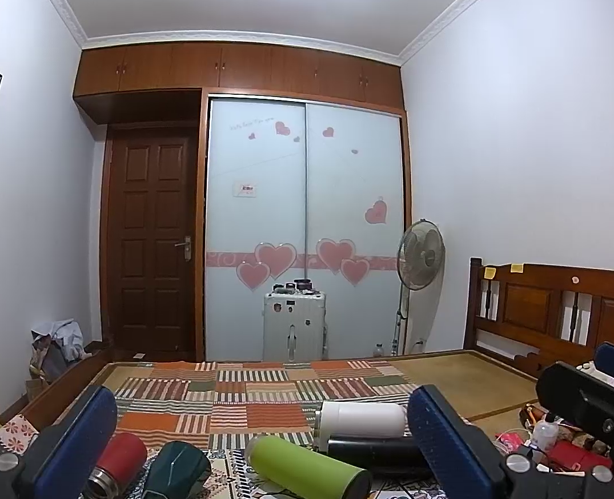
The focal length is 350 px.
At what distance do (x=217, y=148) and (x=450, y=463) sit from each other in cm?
245.5

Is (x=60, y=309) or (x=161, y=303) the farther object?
(x=161, y=303)

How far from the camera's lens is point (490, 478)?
0.201ft

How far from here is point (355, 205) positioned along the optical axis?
2.524 m

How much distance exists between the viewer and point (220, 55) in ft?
7.474

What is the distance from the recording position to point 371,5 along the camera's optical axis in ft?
6.269

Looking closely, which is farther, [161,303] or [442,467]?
[161,303]

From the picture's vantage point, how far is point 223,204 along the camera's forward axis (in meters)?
2.326

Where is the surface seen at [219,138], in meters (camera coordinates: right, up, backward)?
(-0.589, 0.788, -2.323)

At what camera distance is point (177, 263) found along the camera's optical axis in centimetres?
278.5

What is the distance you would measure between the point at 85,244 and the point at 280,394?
2.271 metres

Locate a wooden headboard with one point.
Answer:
(588, 314)

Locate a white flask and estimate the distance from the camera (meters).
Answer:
(360, 418), 0.475 meters

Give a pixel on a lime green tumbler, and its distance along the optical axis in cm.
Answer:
(308, 477), 35.2 cm

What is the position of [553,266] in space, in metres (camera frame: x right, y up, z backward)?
(1.092, -0.038, -1.269)

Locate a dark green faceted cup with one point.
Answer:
(175, 477)

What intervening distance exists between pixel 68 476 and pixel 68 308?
2.680m

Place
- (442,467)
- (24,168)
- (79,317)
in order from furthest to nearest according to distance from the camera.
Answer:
1. (79,317)
2. (24,168)
3. (442,467)

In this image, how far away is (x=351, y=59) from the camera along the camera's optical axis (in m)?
2.529

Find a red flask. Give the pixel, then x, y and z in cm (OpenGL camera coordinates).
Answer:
(117, 465), at (-22.9, -26.4, -32.5)

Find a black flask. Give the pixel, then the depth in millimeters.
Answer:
[377, 454], 404 millimeters

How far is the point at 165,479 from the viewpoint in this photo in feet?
1.013

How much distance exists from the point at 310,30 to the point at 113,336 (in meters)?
2.977
